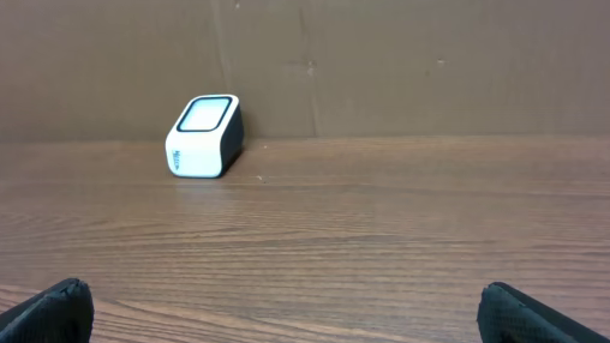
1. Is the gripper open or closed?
Open
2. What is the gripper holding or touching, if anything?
The gripper doesn't appear to be holding or touching anything.
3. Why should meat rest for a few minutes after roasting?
Resting helps the meat hold on to its juices when it is cut.
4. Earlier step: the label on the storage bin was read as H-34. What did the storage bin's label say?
H-34
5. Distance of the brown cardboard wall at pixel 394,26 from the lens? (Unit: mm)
550 millimeters.
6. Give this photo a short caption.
White device on a wooden surface
